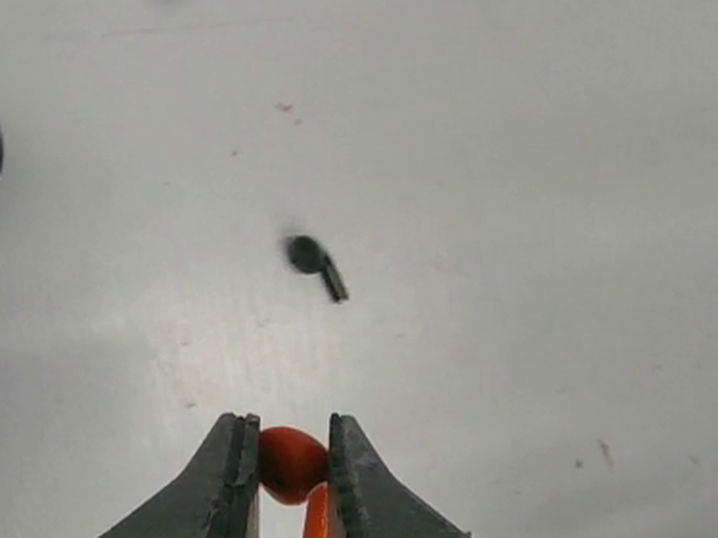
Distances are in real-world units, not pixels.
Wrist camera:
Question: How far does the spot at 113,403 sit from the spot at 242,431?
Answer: approximately 15.4 cm

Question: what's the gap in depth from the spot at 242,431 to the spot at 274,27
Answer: approximately 17.3 cm

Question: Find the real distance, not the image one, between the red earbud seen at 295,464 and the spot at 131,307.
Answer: approximately 15.0 cm

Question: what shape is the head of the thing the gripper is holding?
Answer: round

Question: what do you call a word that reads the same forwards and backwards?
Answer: a palindrome

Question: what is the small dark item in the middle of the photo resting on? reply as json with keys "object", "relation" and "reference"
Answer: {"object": "small dark item", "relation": "on", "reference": "pale flat surface"}

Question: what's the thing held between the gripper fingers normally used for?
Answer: listening to music or audio

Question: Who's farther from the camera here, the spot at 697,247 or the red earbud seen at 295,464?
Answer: the spot at 697,247

